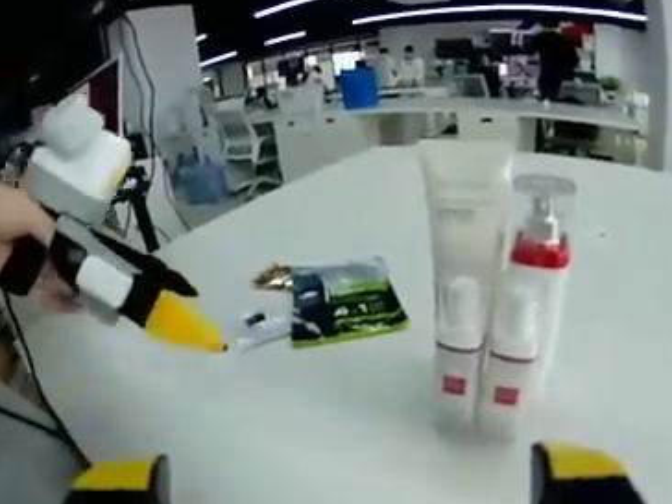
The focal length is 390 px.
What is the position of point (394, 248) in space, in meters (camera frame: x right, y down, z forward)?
(0.079, -0.005, 0.527)

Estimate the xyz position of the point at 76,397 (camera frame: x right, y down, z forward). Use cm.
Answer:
(-27.6, 14.7, 32.0)

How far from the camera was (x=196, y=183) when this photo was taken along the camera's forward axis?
3.567 metres

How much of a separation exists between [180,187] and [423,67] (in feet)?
11.647

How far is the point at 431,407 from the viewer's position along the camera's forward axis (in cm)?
26.9

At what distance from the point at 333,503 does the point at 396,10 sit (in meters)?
6.033

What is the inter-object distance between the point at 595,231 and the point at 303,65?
540.3 cm

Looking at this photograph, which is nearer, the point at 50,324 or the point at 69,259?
the point at 69,259

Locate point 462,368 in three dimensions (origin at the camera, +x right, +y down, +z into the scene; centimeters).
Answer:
(7.4, 6.8, 21.1)

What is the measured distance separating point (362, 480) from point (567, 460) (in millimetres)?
180

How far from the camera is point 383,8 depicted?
4874 millimetres

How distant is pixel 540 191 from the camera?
0.660 ft

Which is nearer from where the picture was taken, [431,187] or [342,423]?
[431,187]

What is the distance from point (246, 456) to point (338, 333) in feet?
0.510

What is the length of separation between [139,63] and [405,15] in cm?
370.2

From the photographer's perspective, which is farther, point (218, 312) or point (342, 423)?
point (218, 312)

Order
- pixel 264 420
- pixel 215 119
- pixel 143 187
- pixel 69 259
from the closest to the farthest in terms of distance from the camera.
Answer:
pixel 69 259
pixel 264 420
pixel 143 187
pixel 215 119

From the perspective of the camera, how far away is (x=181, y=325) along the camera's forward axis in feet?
0.685

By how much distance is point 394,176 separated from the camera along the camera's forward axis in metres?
0.887

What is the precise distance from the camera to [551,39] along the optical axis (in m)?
3.690

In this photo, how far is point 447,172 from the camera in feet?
0.750

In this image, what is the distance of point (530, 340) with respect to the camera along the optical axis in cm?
18.7

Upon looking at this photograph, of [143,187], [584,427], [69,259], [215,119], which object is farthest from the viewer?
[215,119]
